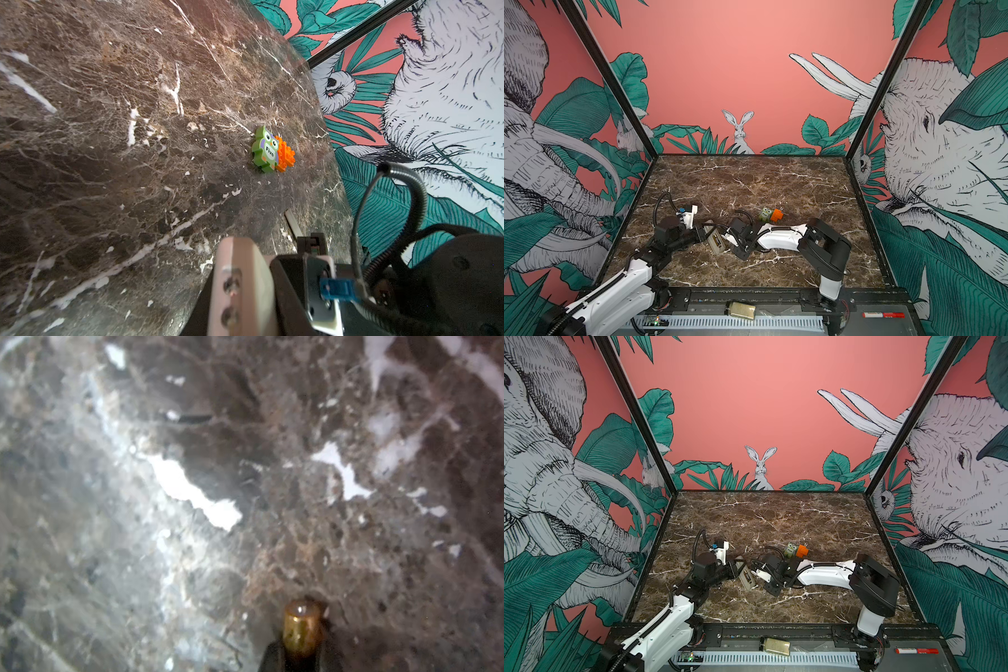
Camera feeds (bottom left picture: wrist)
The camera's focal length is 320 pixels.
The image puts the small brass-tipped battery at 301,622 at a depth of 91 mm.
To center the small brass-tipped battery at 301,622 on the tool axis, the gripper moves 3 mm to the right and 12 mm up.
